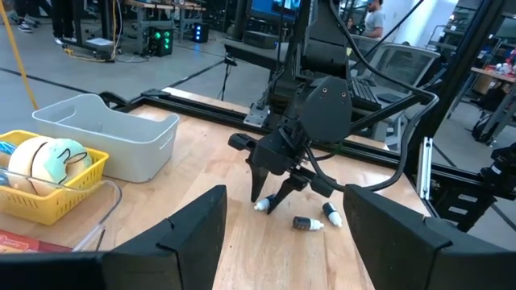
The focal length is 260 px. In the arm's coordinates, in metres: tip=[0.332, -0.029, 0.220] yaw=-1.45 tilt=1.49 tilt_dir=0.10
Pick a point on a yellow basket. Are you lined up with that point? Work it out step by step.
Yellow basket: at (42, 209)
Spot straight below the gripper: below the picture
Error right in the picture ≈ -0.235 m
Error up in the picture ≈ 0.158 m
Picture right, in the arm's axes = (cos(yaw), sin(yaw)) = (cos(-1.45), sin(-1.45)) = (0.121, -0.993)
Picture up, in the arm's axes = (-sin(yaw), cos(yaw)) = (0.993, 0.121)
Move = error right · picture right + error up · picture up = -0.235 · (0.121, -0.993) + 0.158 · (0.993, 0.121) = (0.128, 0.252) m
Goal = tip + move = (0.332, -0.029) + (0.128, 0.252) = (0.460, 0.223) m
Length of the move = √(0.128² + 0.252²) = 0.283 m
Lined up (within 0.02 m)? 0.283 ≥ 0.02, so no
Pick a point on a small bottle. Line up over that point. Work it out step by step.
Small bottle: at (328, 209)
Spot straight below the gripper: below the picture
Error right in the picture ≈ 0.157 m
Error up in the picture ≈ 0.281 m
Picture right, in the arm's axes = (cos(yaw), sin(yaw)) = (cos(-1.45), sin(-1.45)) = (0.121, -0.993)
Picture up, in the arm's axes = (-sin(yaw), cos(yaw)) = (0.993, 0.121)
Move = error right · picture right + error up · picture up = 0.157 · (0.121, -0.993) + 0.281 · (0.993, 0.121) = (0.298, -0.122) m
Goal = tip + move = (0.332, -0.029) + (0.298, -0.122) = (0.630, -0.151) m
Length of the move = √(0.298² + (-0.122)²) = 0.322 m
Lined up already (within 0.02 m)? 0.322 ≥ 0.02, so no
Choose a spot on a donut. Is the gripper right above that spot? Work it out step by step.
Donut: at (63, 158)
Spot straight below the gripper: below the picture
Error right in the picture ≈ -0.235 m
Error up in the picture ≈ 0.202 m
Picture right, in the arm's axes = (cos(yaw), sin(yaw)) = (cos(-1.45), sin(-1.45)) = (0.121, -0.993)
Picture up, in the arm's axes = (-sin(yaw), cos(yaw)) = (0.993, 0.121)
Move = error right · picture right + error up · picture up = -0.235 · (0.121, -0.993) + 0.202 · (0.993, 0.121) = (0.172, 0.258) m
Goal = tip + move = (0.332, -0.029) + (0.172, 0.258) = (0.504, 0.229) m
Length of the move = √(0.172² + 0.258²) = 0.310 m
Lined up (within 0.02 m)? 0.310 ≥ 0.02, so no
